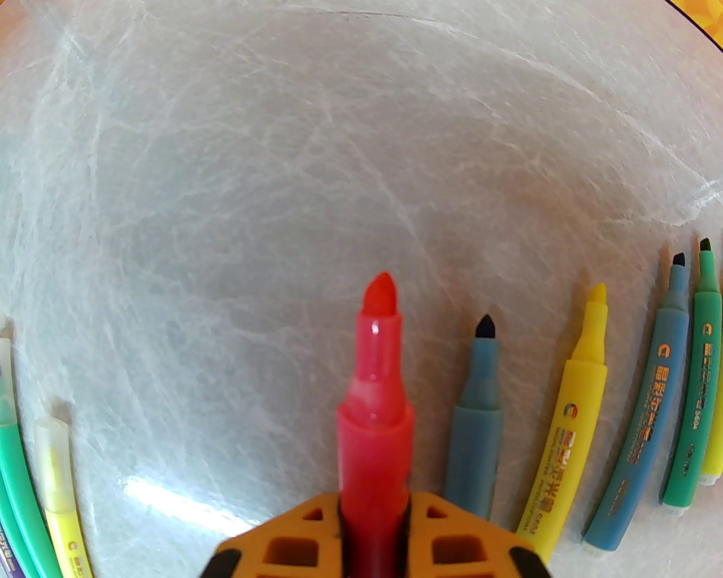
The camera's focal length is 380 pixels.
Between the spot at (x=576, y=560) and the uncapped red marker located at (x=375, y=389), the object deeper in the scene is the spot at (x=576, y=560).
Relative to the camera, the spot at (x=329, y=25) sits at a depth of 120 mm.
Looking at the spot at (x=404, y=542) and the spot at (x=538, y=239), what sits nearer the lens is the spot at (x=404, y=542).
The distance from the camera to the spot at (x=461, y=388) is 110 mm.
